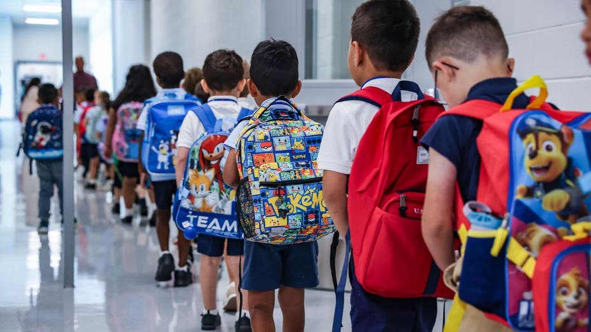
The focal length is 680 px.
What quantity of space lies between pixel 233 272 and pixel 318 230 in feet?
3.98

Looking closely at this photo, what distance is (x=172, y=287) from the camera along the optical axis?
429 centimetres

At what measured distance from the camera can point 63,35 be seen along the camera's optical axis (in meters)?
4.03

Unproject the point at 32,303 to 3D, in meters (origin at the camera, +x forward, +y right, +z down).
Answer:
(3.93, -1.51, 0.79)

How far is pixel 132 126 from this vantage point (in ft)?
19.4

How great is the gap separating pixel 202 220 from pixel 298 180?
99 centimetres

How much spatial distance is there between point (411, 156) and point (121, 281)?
10.6 feet

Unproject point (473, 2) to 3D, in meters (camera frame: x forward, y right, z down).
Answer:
(3.62, 0.94, -0.86)

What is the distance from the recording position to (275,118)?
2.38 meters

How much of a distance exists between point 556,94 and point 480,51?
163 centimetres

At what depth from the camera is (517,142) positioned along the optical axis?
119cm

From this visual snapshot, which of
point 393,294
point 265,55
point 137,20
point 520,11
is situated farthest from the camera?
point 137,20

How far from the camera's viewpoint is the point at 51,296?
4082 mm

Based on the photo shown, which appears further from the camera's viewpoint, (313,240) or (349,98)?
(313,240)

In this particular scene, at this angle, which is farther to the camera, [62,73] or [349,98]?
[62,73]

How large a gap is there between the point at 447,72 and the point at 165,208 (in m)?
3.09

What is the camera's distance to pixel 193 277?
4.54 metres

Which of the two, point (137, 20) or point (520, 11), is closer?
point (520, 11)

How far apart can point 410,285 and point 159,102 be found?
279 cm

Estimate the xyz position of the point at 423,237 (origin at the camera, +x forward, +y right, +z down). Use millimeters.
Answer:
(1519, 283, 158)

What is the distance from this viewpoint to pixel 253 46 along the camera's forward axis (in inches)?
222

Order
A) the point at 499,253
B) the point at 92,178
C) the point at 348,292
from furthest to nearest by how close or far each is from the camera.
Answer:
the point at 92,178 → the point at 348,292 → the point at 499,253

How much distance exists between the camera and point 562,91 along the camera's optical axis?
9.35ft
